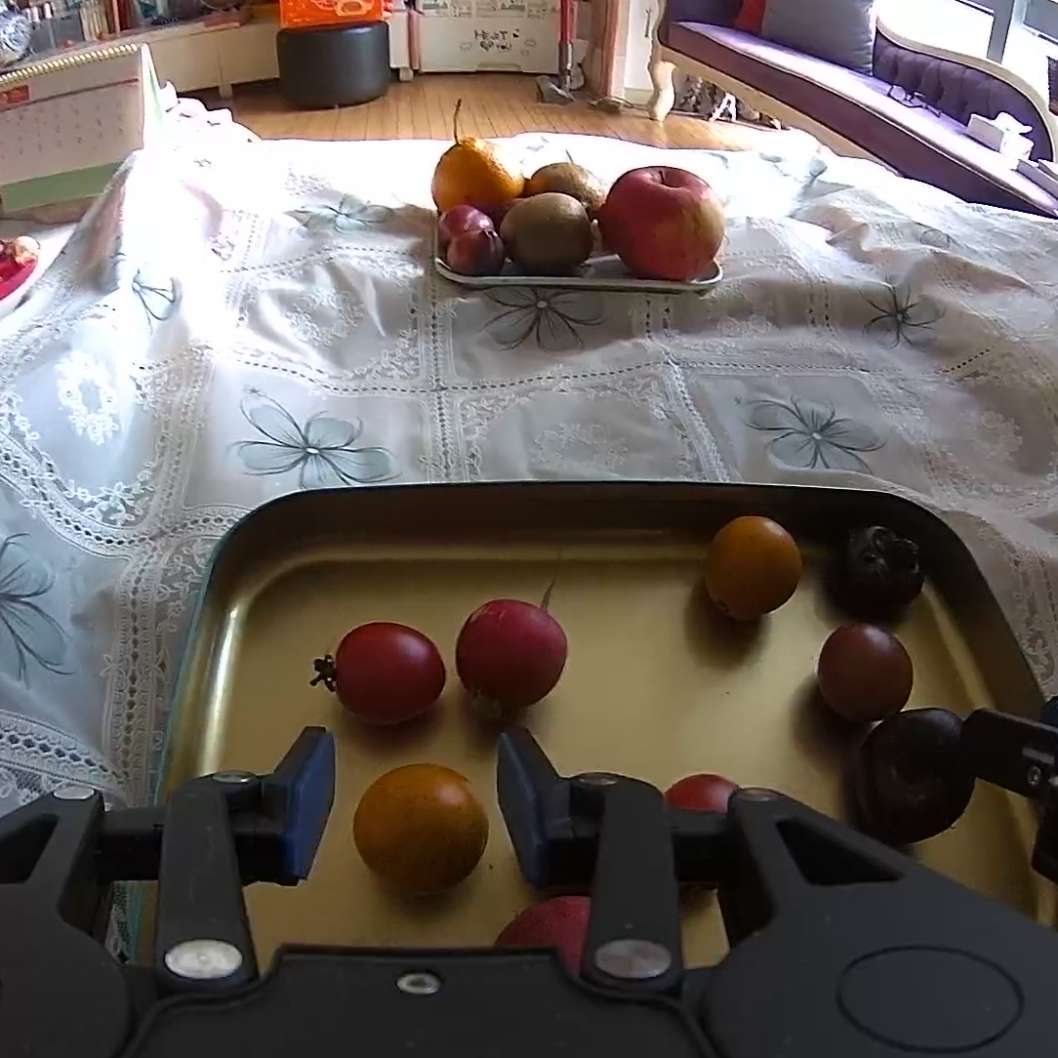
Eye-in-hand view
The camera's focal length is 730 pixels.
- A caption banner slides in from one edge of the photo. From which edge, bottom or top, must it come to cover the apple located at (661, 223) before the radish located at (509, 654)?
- top
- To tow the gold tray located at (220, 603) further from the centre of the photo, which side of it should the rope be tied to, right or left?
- left
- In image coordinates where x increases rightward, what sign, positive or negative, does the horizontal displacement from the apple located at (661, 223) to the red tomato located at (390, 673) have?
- negative
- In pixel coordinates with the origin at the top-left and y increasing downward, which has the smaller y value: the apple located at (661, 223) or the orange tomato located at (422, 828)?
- the apple
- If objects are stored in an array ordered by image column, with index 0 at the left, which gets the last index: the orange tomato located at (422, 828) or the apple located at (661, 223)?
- the apple
